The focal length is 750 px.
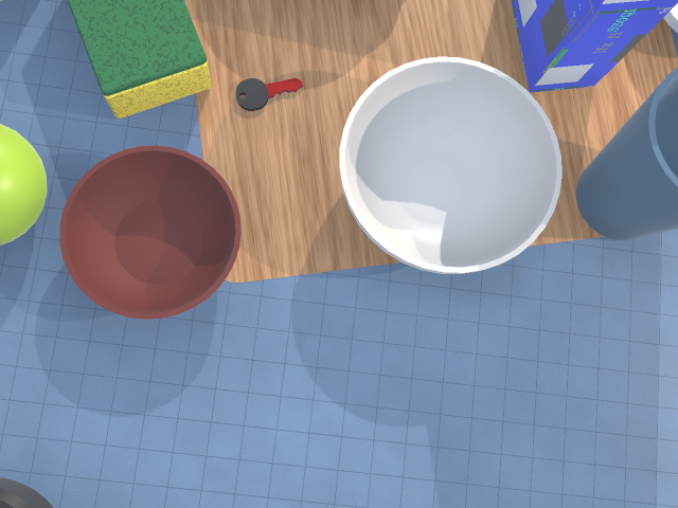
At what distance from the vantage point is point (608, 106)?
18.51 inches

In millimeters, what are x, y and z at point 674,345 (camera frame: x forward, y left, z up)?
(444, -197, -54)

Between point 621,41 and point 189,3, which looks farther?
point 189,3

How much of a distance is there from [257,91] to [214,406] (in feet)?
0.608

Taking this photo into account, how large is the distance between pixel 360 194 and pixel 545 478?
0.624 ft

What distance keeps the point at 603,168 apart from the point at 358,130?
135 millimetres

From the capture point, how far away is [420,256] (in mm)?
420

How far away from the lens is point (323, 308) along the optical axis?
1.412ft

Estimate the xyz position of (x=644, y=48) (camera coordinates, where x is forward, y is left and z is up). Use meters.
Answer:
(0.480, -0.195, 0.131)

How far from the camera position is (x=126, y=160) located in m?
0.409

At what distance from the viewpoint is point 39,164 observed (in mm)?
396

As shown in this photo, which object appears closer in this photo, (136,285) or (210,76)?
(136,285)

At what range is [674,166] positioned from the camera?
43.9 cm

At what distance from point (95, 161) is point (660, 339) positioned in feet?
1.135

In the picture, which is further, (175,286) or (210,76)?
(210,76)

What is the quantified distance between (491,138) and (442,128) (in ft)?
0.096

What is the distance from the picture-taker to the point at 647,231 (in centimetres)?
41.3

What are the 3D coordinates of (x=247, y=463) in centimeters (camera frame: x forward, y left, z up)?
(41.0, 5.0, -11.4)

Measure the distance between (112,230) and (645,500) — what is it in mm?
336

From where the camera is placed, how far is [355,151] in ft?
1.388

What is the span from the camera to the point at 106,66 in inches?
15.96
